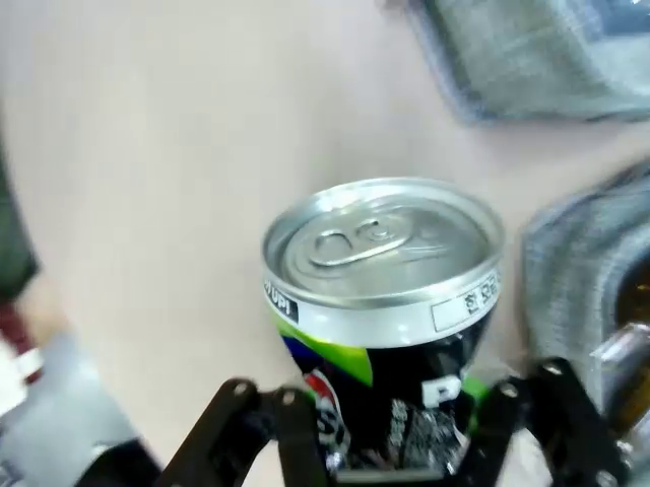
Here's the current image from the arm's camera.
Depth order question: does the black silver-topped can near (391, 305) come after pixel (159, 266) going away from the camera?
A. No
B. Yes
A
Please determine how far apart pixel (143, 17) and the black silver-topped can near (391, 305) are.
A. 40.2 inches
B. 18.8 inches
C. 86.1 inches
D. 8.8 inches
D
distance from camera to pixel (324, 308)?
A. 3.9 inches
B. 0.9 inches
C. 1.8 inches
A
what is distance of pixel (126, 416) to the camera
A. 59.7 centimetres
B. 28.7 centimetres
B
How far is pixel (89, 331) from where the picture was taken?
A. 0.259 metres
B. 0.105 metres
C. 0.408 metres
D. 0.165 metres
A
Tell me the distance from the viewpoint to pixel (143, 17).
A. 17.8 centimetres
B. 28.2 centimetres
A
